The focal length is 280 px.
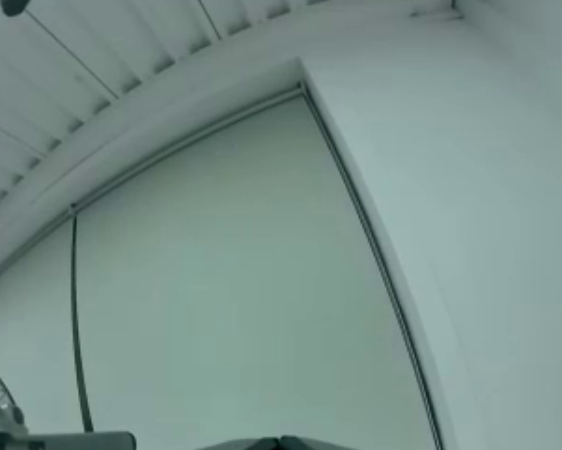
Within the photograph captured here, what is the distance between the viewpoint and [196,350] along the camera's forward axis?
1165mm

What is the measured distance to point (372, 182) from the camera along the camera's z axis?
41.77 inches

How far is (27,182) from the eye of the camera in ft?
6.215

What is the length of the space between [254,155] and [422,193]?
90.6cm

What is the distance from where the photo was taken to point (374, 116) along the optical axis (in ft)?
3.954

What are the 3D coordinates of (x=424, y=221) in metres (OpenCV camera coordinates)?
(0.497, -0.029, 0.938)

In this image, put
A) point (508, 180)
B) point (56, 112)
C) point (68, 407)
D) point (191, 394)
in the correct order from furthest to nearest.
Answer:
point (56, 112) → point (68, 407) → point (191, 394) → point (508, 180)

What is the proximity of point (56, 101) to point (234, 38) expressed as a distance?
1.201m

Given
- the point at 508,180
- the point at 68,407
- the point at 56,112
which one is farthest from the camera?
the point at 56,112

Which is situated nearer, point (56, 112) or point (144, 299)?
point (144, 299)

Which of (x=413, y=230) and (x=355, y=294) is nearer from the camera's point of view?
(x=413, y=230)

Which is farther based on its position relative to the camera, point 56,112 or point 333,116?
point 56,112

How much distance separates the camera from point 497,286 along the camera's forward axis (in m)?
0.771

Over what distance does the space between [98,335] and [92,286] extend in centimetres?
32.7

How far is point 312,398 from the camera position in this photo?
3.080ft

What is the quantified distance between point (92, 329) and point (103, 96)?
150.1 cm

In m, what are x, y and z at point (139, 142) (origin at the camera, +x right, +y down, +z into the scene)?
(-0.892, -0.555, 1.737)

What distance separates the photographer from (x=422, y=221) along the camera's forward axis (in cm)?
94.0

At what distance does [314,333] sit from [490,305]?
64.6 centimetres

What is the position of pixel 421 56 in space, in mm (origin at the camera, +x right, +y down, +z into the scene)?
(687, -879, 1318)

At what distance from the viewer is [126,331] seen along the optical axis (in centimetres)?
132.8

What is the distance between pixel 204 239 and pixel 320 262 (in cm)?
60.6

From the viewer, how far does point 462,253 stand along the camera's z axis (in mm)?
853
